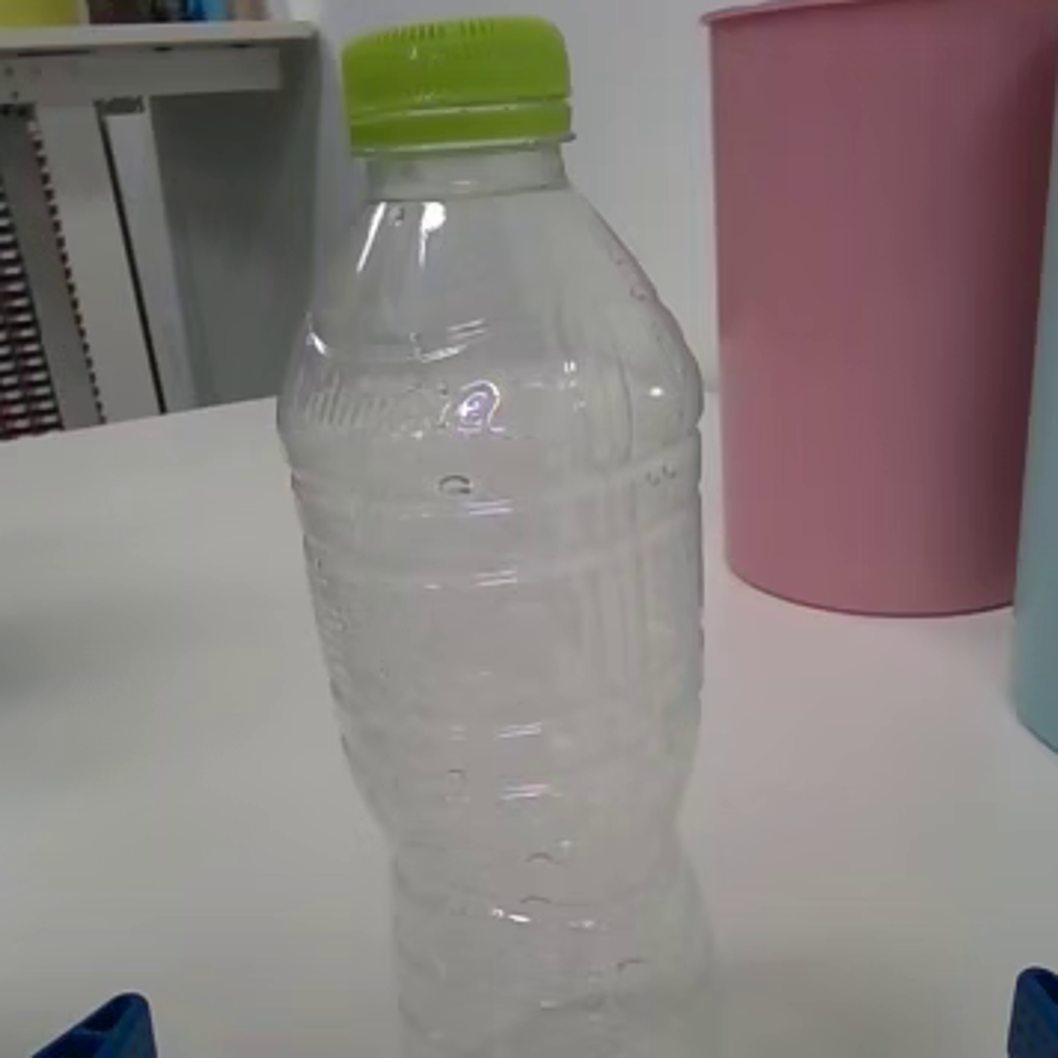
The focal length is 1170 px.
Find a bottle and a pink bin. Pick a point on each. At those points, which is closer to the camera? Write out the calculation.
Bottle: pixel (491, 450), depth ≈ 15.2 cm
Pink bin: pixel (878, 206), depth ≈ 40.1 cm
Compare the depths: 15.2 < 40.1
Closer to the camera: bottle
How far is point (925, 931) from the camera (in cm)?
29.5
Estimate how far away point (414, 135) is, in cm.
14.8
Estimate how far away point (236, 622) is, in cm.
50.9
